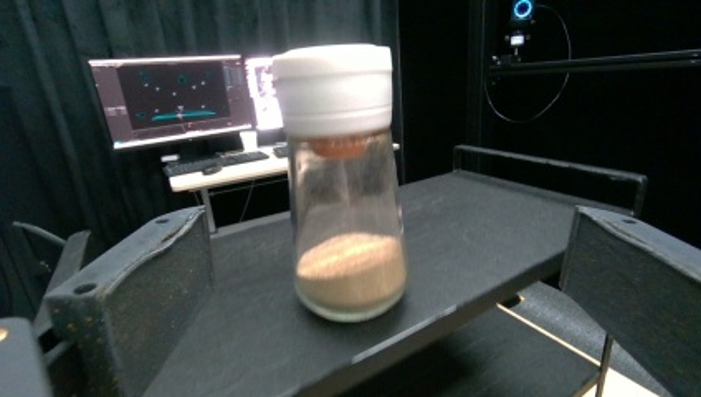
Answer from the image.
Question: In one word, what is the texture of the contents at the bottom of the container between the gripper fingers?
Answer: Grainy

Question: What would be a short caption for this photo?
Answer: Glass shaker on a black cart

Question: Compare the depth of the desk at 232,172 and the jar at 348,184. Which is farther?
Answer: The desk

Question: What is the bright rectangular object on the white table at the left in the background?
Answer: It is a computer monitor that is switched on.

